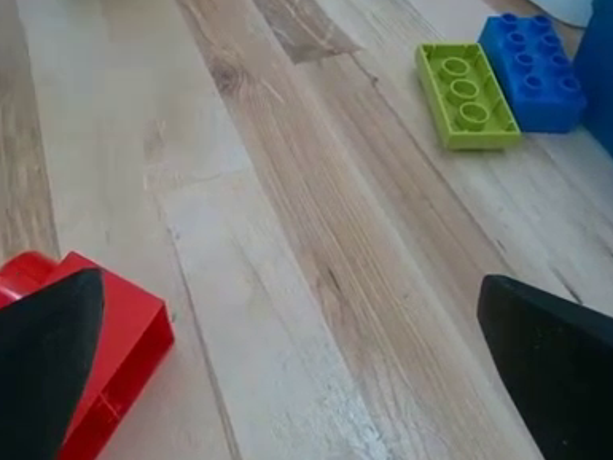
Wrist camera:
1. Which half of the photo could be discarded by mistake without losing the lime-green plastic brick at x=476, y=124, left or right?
Left.
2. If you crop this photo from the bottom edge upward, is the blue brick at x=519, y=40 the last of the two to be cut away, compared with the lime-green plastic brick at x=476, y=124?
Yes.
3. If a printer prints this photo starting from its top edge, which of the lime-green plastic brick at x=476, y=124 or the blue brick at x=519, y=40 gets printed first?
The blue brick.
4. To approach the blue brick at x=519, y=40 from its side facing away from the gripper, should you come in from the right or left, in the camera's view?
Right.
